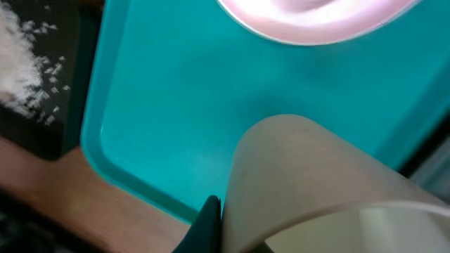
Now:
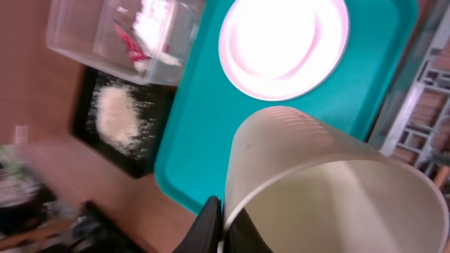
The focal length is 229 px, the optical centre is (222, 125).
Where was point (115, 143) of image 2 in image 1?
[2, 96]
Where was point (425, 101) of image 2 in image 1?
out of view
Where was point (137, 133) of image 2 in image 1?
[39, 82]
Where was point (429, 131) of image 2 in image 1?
out of view
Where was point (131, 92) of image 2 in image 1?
[6, 0]
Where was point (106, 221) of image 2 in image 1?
[16, 207]
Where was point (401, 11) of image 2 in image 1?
out of view
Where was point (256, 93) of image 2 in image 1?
[261, 25]
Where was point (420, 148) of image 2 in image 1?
out of view
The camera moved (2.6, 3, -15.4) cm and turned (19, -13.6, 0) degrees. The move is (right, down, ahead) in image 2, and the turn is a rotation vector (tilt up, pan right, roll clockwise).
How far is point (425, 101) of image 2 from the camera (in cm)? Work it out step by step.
Same point in image 1: out of view, so can't triangulate
Depth ≈ 26.5 cm
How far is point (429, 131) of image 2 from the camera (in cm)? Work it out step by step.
Same point in image 1: out of view, so can't triangulate
Depth ≈ 25.7 cm
